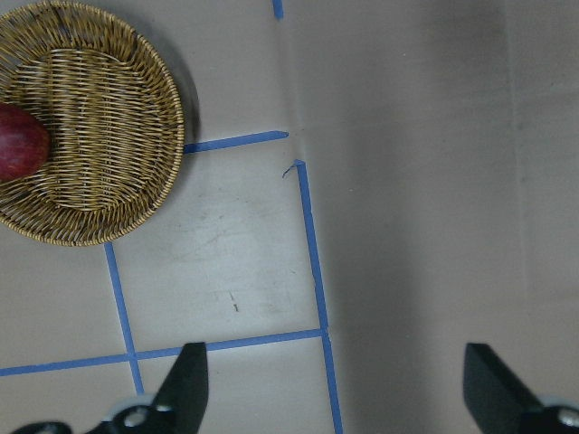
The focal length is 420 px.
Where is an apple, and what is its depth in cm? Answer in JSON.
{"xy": [24, 139], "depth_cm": 41.4}
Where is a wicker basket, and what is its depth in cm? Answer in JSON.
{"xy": [77, 67], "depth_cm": 45.5}
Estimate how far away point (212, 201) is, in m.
0.477
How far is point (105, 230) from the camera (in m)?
0.454
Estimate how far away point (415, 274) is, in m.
0.483
